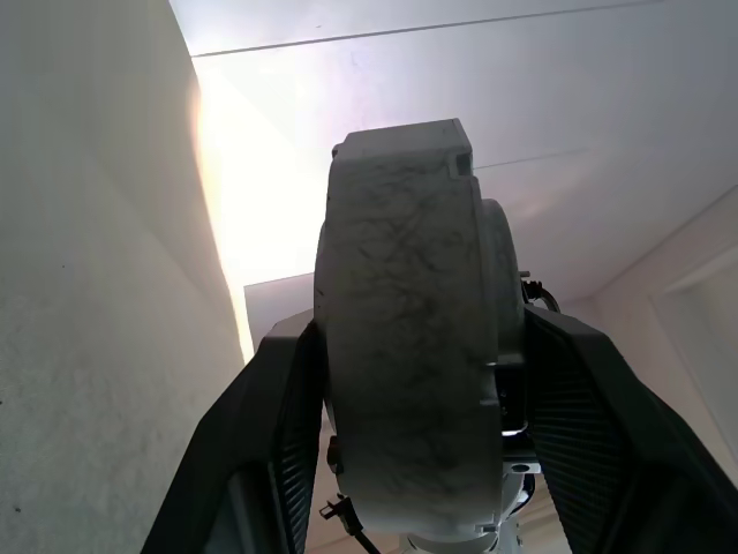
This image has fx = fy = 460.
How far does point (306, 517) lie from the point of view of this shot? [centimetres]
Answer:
~7.7 centimetres
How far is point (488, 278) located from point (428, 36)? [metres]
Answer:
~0.784 metres
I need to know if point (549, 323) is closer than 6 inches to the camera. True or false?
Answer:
True
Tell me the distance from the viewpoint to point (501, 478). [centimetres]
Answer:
~8.3 centimetres
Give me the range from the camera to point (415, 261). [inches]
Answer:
~3.3 inches
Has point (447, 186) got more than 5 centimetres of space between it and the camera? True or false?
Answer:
True
